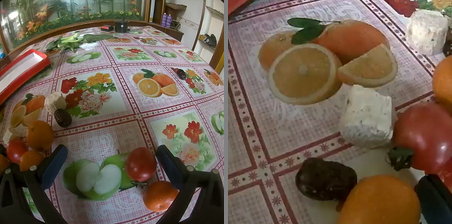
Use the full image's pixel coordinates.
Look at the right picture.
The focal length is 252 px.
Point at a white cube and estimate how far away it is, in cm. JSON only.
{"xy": [367, 116], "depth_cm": 10.6}
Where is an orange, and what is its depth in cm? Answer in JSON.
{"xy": [378, 221], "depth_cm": 7.5}
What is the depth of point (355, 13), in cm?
18.6
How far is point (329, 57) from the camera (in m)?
0.16
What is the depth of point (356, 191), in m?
0.09
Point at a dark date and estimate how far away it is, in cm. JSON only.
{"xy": [325, 178], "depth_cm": 10.1}
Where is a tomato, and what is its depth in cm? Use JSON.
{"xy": [428, 135], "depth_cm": 9.9}
